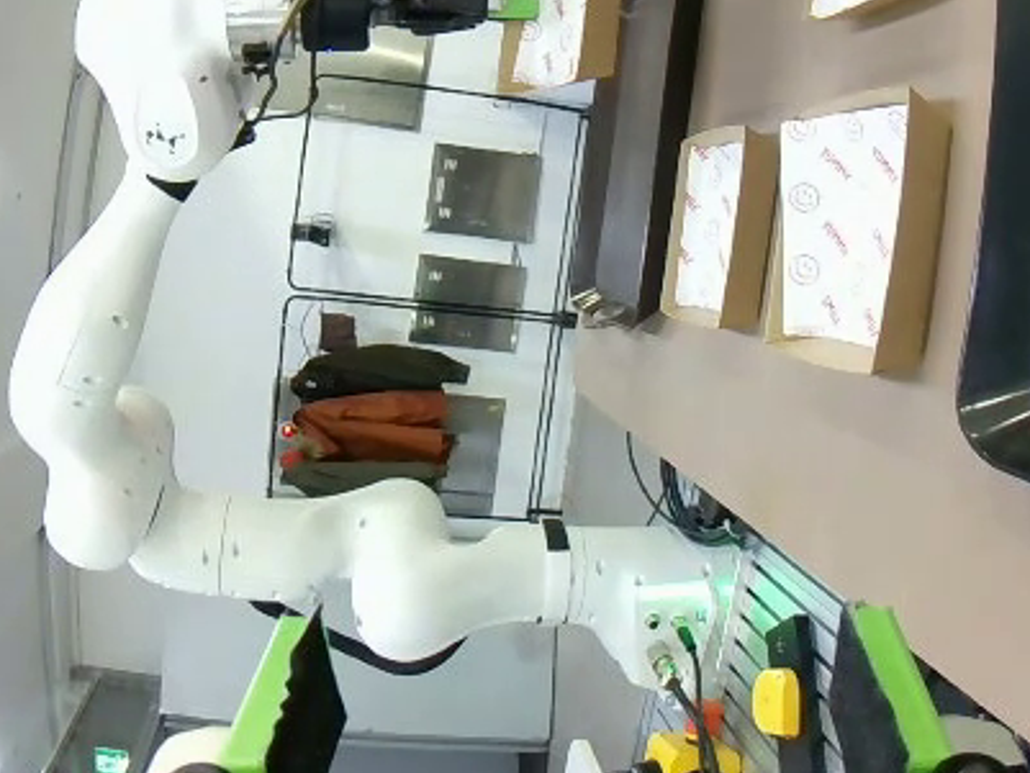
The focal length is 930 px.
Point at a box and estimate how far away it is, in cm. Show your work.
Position in the image: (741, 240)
Edge pixels: (708, 324), (735, 128)
Size in pixels = √((735 − 708)² + (324 − 128)²) = 198 px
Actual size ≈ 14.6 cm
Distance from the camera = focal length × actual size ÷ size in pixels = 930 × 14.6 ÷ 198 = 68.6 cm
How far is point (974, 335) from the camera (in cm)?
36.4
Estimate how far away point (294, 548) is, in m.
0.874
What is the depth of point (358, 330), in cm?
430.2
